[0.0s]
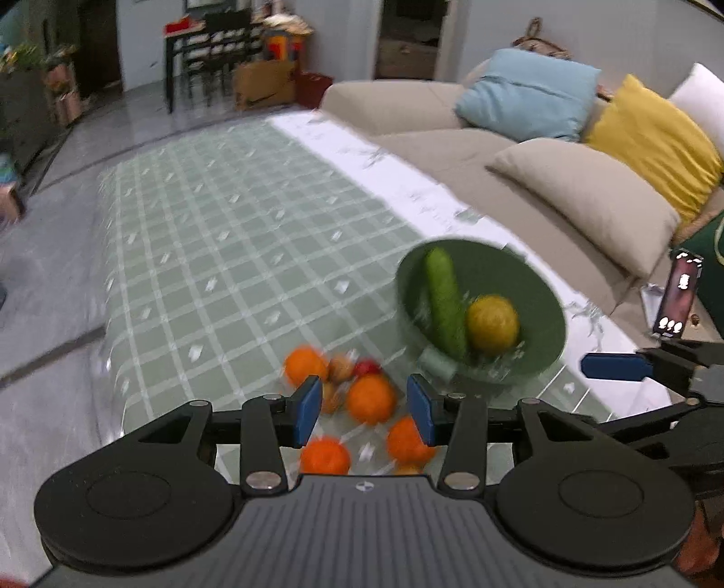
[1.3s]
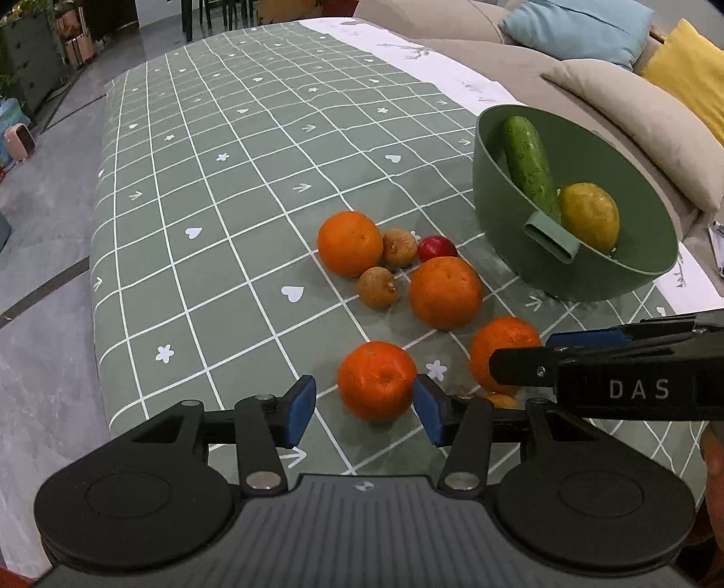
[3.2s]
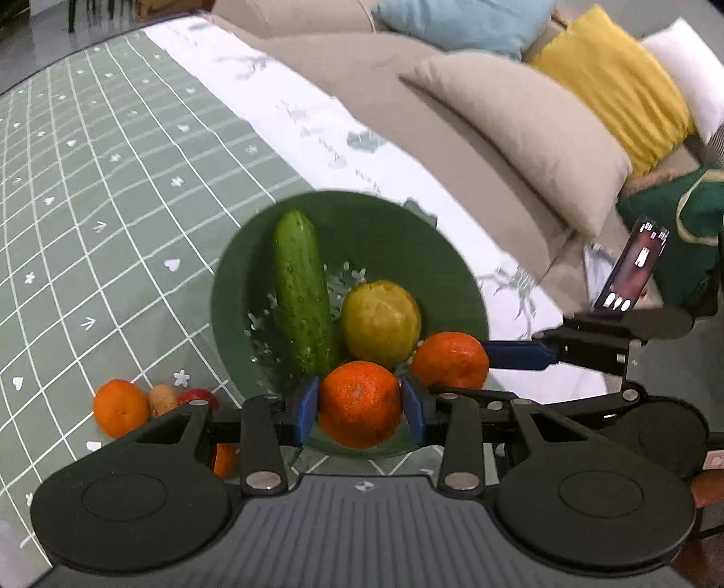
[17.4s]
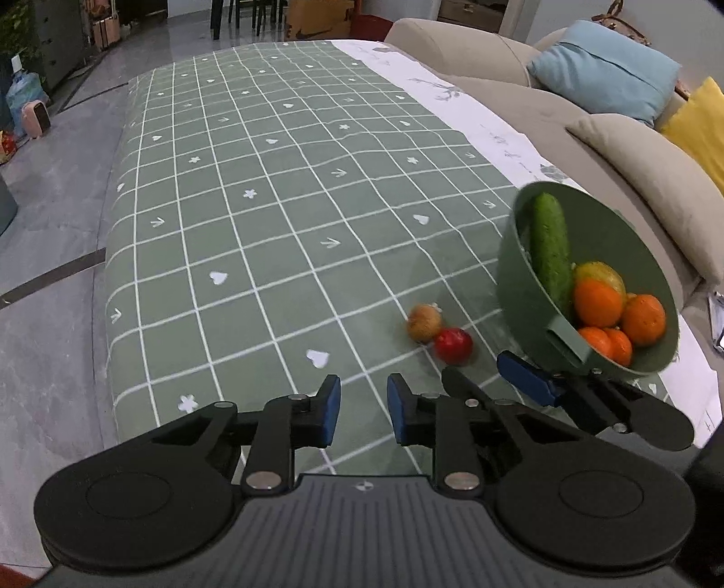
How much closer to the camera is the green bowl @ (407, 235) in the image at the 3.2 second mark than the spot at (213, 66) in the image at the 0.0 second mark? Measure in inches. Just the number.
76.9

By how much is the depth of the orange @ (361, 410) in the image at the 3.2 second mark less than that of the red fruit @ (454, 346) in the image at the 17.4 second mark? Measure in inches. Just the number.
3.9

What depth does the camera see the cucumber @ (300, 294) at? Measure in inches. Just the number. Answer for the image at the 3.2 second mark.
8.9

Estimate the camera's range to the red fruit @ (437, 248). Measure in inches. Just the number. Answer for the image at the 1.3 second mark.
8.7

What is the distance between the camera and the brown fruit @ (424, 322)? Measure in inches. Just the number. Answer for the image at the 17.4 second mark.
9.2

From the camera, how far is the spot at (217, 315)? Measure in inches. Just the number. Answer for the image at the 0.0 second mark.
14.9

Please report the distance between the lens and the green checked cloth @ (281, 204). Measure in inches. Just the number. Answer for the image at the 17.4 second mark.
12.2

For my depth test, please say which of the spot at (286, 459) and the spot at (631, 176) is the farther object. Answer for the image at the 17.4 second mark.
spot at (631, 176)

